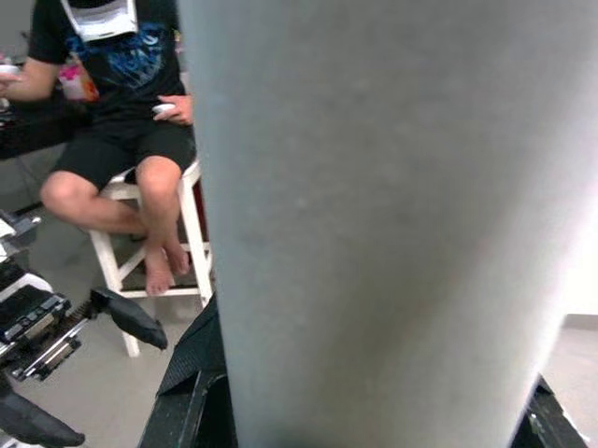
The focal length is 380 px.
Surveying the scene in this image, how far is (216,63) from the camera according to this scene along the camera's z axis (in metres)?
0.06

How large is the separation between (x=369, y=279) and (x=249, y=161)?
0.080 ft

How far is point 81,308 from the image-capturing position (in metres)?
0.27

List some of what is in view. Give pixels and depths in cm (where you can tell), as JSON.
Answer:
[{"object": "person", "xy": [121, 103]}, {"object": "grasped leg", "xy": [392, 225], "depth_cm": 5.3}, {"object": "white stool", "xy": [192, 224]}]

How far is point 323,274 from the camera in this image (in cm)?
5.3

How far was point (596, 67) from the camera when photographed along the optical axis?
0.205 ft

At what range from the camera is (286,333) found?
0.06m

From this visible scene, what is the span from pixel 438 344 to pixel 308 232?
2.5cm

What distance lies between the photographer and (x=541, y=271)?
0.05 m

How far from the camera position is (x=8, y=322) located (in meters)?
0.25

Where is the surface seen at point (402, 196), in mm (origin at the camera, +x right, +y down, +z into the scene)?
(15, -4, 54)

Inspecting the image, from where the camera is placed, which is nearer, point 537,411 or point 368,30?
point 368,30

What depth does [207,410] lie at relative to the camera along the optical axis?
0.06m

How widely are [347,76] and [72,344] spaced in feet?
0.90

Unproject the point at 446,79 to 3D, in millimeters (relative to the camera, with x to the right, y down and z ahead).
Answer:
(20, -20, 52)

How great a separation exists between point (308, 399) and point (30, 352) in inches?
10.47
